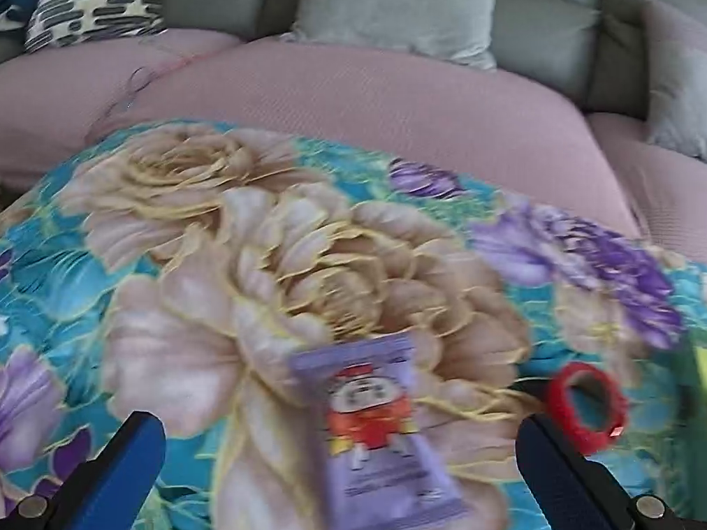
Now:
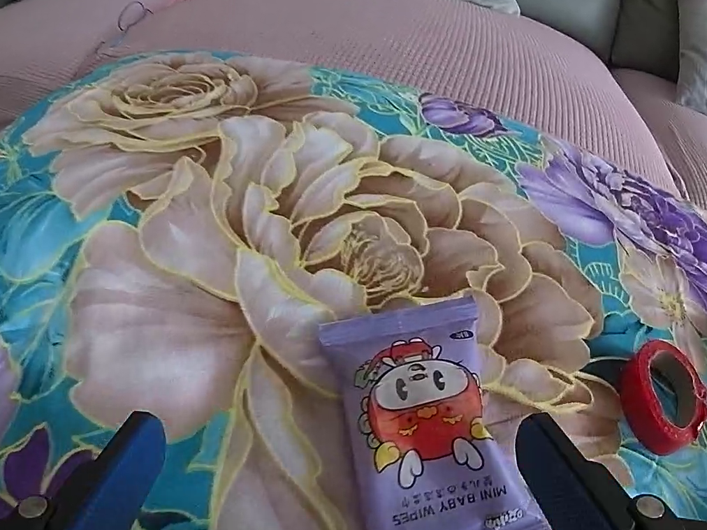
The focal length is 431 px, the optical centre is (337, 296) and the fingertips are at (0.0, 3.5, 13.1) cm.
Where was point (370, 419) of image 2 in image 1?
[327, 420]
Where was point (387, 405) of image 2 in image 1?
[339, 409]
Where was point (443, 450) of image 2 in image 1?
[382, 442]
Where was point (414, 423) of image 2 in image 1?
[360, 422]
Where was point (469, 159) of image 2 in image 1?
[427, 219]
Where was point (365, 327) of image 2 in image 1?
[328, 355]
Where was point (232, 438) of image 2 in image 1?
[230, 435]
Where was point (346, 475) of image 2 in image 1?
[312, 462]
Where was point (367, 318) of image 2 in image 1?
[330, 348]
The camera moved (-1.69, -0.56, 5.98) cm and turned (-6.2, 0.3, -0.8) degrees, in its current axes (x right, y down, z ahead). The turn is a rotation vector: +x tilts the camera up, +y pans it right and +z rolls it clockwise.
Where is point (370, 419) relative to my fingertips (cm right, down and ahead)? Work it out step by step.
In image 1: (327, 420)
Lens distortion: small
With the camera's turn undone = (327, 420) rotated by (6.2, -0.3, 0.8) degrees = (324, 371)
Shift in y = 371 - 419 = -48 px
Pixels from centre = 371 - 296 = 75 px
Depth = (focal length × move down - pixels from centre × move ahead) / shift = (431 × (-0.56) - 75 × 5.98) / (-48) = (-241.36 - 448.5) / (-48) = -689.86 / (-48) = 14.4 cm
Right of the camera ≈ 1.1 cm
Down from the camera ≈ 4.3 cm
Offset = (right, down, depth) - fingertips = (1.1, 4.3, 14.4) - (0.0, 3.5, 13.1) = (1.1, 0.8, 1.3) cm
Would the fingertips close on that exact spot? maybe
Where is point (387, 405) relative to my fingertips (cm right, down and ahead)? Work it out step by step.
In image 1: (339, 409)
Lens distortion: small
With the camera's turn undone = (339, 409) rotated by (6.2, -0.3, 0.8) degrees = (335, 360)
Shift in x = 335 - 387 = -52 px
Pixels from centre = 335 - 337 = -2 px
Depth = (focal length × move right - pixels from centre × move ahead) / shift = (431 × (-1.69) - (-2) × 5.98) / (-52) = (-728.39 - (-11.96)) / (-52) = -716.43 / (-52) = 13.8 cm
Right of the camera = (x - centre x) × depth / focal length = (387 - 337) × 13.8 / 431 = 1.6 cm
Down from the camera = (y - centre y) × depth / focal length = (405 - 296) × 13.8 / 431 = 3.5 cm
Offset = (right, down, depth) - fingertips = (1.6, 3.5, 13.8) - (0.0, 3.5, 13.1) = (1.6, 0.0, 0.7) cm
Would the fingertips close on that exact spot? maybe
